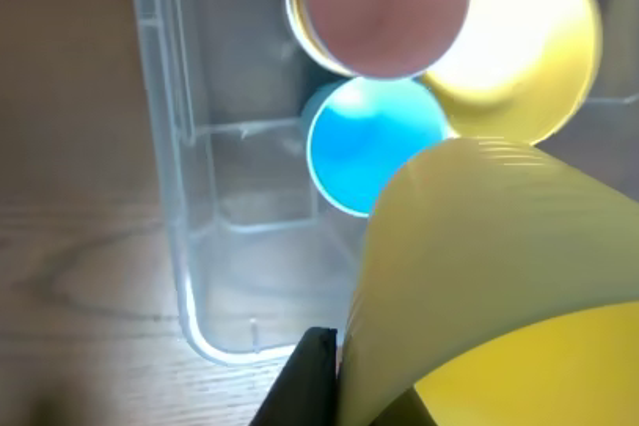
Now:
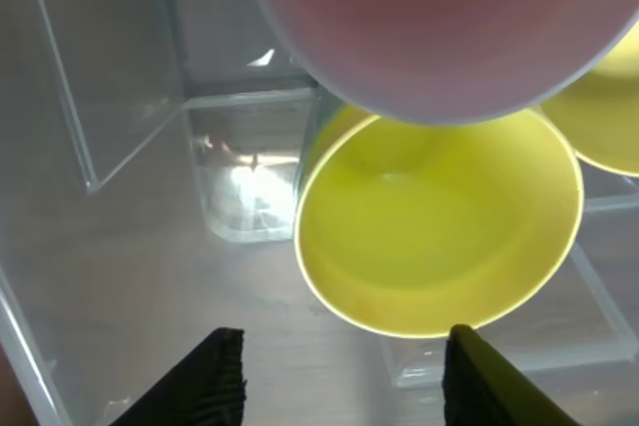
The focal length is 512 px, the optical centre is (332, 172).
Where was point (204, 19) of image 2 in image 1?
[222, 75]
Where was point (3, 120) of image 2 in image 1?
[75, 144]
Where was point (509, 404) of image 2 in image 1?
on the gripper
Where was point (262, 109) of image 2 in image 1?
[257, 135]
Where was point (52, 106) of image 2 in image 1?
[112, 133]
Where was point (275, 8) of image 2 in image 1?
[312, 31]
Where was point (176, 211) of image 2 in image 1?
[192, 213]
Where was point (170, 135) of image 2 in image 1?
[193, 155]
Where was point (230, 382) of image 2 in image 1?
on the gripper
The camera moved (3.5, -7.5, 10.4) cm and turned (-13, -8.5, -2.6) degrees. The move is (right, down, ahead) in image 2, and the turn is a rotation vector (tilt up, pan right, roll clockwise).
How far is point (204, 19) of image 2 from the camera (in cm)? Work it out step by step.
Same point in image 1: (222, 75)
Lens distortion: small
With the camera's turn undone = (222, 75) rotated by (13, 8.5, 2.6) degrees = (302, -53)
Parallax in x = 302 - 204 = 98 px
Pixels from centre = 302 - 332 = -30 px
Depth = (focal length × move right - pixels from centre × move ahead) / parallax = (512 × 3.5 - (-30) × 10.4) / 98 = (1792 - (-312)) / 98 = 2104 / 98 = 21.5 cm
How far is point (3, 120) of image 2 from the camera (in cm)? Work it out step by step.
Same point in image 1: (75, 144)
Lens distortion: small
With the camera's turn undone = (75, 144) rotated by (13, 8.5, 2.6) degrees = (160, 19)
Parallax in x = 160 - 3 = 157 px
Pixels from centre = 160 - 332 = -172 px
Depth = (focal length × move right - pixels from centre × move ahead) / parallax = (512 × 3.5 - (-172) × 10.4) / 157 = (1792 - (-1788.8)) / 157 = 3580.8 / 157 = 22.8 cm
